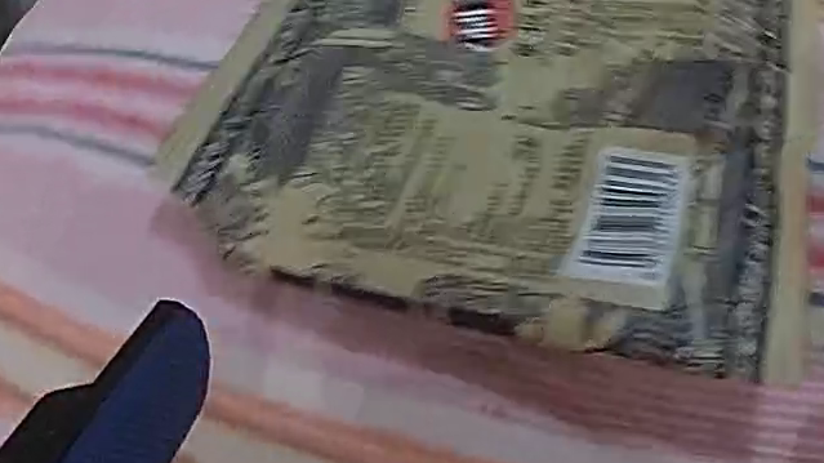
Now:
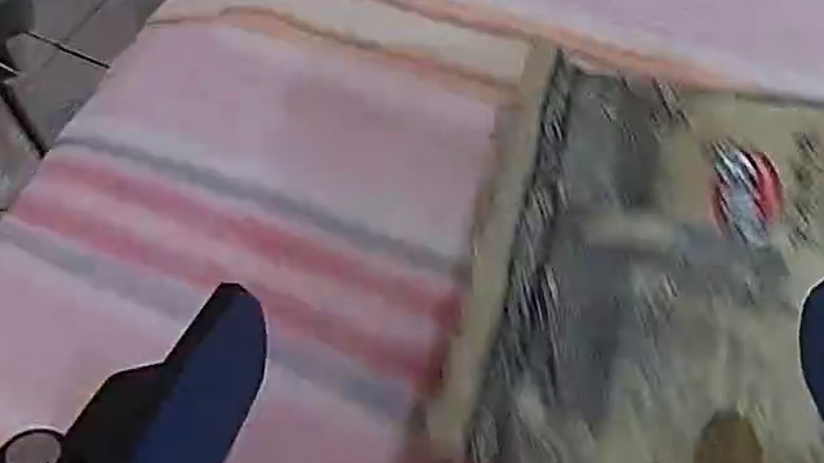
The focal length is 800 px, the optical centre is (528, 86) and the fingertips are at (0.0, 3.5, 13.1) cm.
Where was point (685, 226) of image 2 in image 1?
[411, 34]
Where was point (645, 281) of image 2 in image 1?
[358, 75]
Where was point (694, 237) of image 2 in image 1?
[416, 43]
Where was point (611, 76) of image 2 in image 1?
out of view
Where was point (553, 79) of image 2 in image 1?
out of view
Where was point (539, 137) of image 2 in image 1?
out of view
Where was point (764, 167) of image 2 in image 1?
out of view
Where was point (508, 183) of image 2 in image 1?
[274, 8]
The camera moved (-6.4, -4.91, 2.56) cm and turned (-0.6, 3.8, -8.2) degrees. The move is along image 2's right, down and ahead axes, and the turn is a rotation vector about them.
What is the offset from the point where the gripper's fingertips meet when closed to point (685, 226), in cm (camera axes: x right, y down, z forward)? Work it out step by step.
In image 1: (411, 34)
Lens distortion: small
Without the rotation = (411, 34) rotated by (0.6, -3.8, 8.2) degrees = (366, 5)
Shift in x = 366 - 685 = -319 px
Pixels from centre = 366 - 528 = -162 px
Depth = (focal length × move right - pixels from centre × move ahead) / shift = (800 × (-6.4) - (-162) × 2.56) / (-319) = (-5120 - (-414.72)) / (-319) = -4705.28 / (-319) = 14.8 cm
Right of the camera = (x - centre x) × depth / focal length = (685 - 528) × 14.8 / 800 = 2.9 cm
Down from the camera = (y - centre y) × depth / focal length = (226 - 86) × 14.8 / 800 = 2.6 cm
Offset = (right, down, depth) - fingertips = (2.9, 2.6, 14.8) - (0.0, 3.5, 13.1) = (2.9, -0.9, 1.7) cm
Is that point where the fingertips would close? no
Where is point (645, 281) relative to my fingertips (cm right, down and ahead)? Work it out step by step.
In image 1: (358, 75)
Lens distortion: small
Without the rotation = (358, 75) rotated by (0.6, -3.8, 8.2) degrees = (306, 38)
Shift in x = 306 - 645 = -339 px
Pixels from centre = 306 - 528 = -222 px
Depth = (focal length × move right - pixels from centre × move ahead) / shift = (800 × (-6.4) - (-222) × 2.56) / (-339) = (-5120 - (-568.32)) / (-339) = -4551.68 / (-339) = 13.4 cm
Right of the camera = (x - centre x) × depth / focal length = (645 - 528) × 13.4 / 800 = 2.0 cm
Down from the camera = (y - centre y) × depth / focal length = (281 - 86) × 13.4 / 800 = 3.3 cm
Offset = (right, down, depth) - fingertips = (2.0, 3.3, 13.4) - (0.0, 3.5, 13.1) = (2.0, -0.2, 0.3) cm
Is that point where the fingertips would close? maybe
